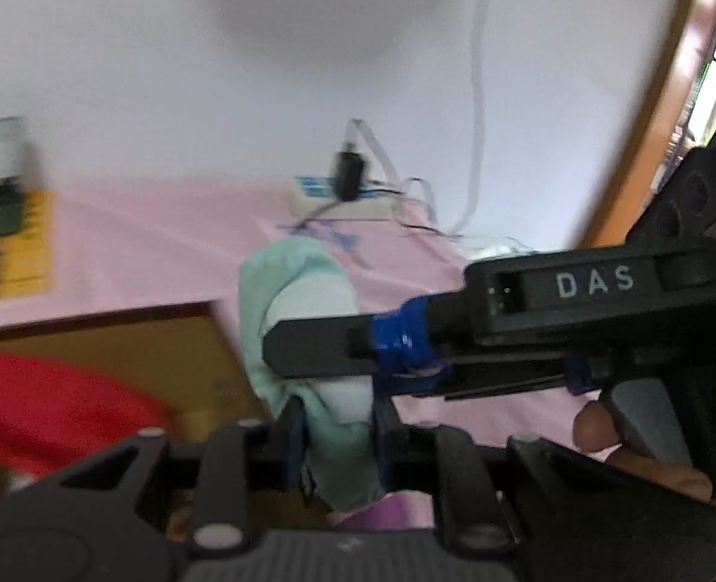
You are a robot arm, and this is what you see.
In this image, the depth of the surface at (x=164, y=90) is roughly 0.544 m.
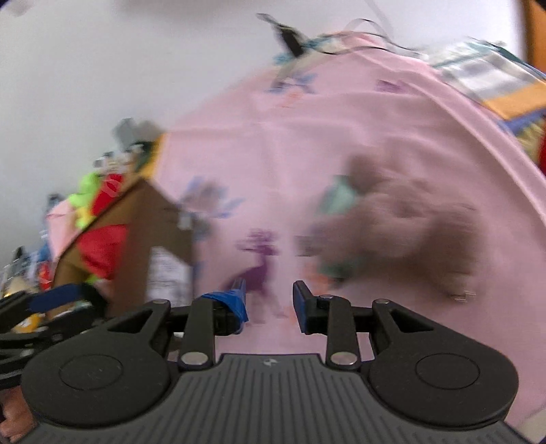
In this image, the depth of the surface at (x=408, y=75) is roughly 0.311 m.
